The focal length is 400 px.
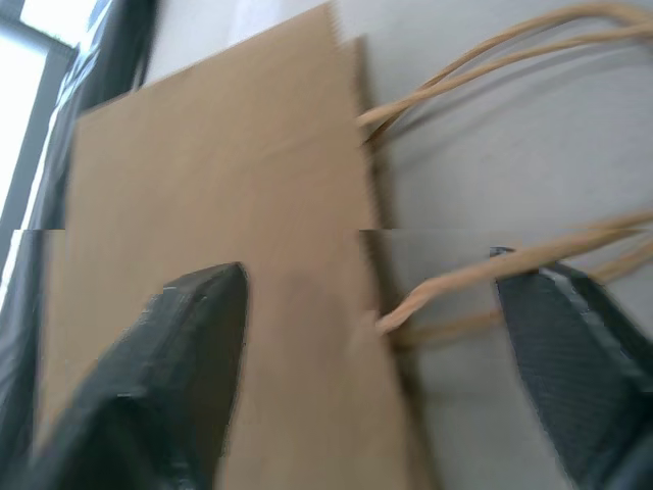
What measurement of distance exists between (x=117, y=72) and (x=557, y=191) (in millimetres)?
431

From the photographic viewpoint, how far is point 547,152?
10.9 cm

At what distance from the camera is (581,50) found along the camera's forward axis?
0.109 metres

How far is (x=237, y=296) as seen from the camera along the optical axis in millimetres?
89

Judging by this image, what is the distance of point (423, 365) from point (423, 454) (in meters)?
0.021

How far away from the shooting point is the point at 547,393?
7.5 cm

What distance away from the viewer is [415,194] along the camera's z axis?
0.422 feet

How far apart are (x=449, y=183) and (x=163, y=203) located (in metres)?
0.109

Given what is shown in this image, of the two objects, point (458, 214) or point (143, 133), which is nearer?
point (458, 214)

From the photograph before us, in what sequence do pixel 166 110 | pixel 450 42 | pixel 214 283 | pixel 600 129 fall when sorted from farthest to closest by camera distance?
pixel 166 110
pixel 450 42
pixel 600 129
pixel 214 283

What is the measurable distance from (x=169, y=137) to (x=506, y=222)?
0.138 meters

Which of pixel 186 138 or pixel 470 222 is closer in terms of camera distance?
pixel 470 222

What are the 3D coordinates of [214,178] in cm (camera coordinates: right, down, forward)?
(-4.2, -2.5, 15.1)

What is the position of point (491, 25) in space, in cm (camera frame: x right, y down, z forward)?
(5.3, -7.0, 12.8)

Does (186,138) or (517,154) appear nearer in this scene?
(517,154)

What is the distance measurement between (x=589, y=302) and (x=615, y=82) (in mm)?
70

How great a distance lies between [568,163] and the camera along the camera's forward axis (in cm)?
10.4

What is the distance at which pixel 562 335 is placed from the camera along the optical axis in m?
0.069

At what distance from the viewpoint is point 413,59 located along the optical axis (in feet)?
0.475

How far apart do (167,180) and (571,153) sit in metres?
0.142

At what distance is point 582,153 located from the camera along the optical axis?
10.3 cm

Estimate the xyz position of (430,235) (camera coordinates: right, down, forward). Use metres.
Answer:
(0.031, -0.003, 0.121)

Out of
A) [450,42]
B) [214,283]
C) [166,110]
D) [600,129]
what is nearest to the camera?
[214,283]
